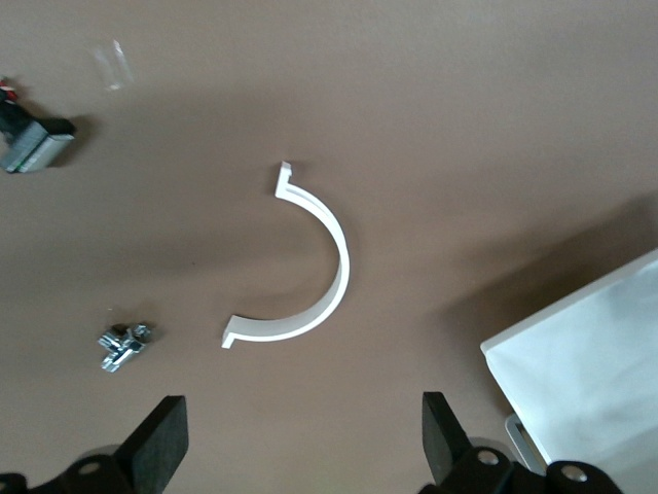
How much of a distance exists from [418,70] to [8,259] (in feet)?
1.322

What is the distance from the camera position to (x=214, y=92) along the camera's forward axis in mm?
318

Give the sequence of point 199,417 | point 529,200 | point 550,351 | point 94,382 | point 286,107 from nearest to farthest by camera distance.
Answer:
point 286,107 < point 529,200 < point 550,351 < point 94,382 < point 199,417

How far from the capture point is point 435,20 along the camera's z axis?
308 millimetres

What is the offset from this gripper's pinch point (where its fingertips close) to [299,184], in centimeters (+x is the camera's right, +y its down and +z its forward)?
(-1.9, -12.2, 19.2)

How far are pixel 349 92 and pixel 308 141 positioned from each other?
2.05 inches

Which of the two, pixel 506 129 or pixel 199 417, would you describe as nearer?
pixel 506 129

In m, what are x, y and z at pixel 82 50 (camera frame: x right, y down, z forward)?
(-0.188, -0.151, 0.297)

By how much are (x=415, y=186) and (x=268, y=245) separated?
0.485 ft

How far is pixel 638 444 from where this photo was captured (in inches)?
16.44

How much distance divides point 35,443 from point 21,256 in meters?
0.252

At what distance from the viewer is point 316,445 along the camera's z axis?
50.8 centimetres

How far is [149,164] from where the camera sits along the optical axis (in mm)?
338

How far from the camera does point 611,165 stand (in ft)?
1.222

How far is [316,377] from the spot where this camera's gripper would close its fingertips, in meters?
0.306

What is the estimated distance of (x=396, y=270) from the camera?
1.326ft

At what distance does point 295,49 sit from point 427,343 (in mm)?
325

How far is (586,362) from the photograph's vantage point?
416mm

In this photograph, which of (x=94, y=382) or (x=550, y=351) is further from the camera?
(x=94, y=382)

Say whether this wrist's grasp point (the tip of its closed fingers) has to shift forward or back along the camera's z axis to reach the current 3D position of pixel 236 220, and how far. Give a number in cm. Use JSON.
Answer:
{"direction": "forward", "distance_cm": 20.3}

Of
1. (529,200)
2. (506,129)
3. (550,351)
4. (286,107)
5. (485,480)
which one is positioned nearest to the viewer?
(485,480)

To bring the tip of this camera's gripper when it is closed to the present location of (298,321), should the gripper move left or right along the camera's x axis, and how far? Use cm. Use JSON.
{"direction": "left", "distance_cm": 2.4}

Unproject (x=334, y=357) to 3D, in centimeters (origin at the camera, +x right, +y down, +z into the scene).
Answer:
(0.3, 11.9, 44.8)

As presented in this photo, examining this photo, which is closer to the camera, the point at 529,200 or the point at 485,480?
the point at 485,480

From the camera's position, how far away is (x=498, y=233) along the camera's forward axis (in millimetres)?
395

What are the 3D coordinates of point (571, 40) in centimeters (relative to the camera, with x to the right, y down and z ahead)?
(19.5, -17.2, 32.2)

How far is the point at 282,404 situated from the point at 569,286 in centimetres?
35.1
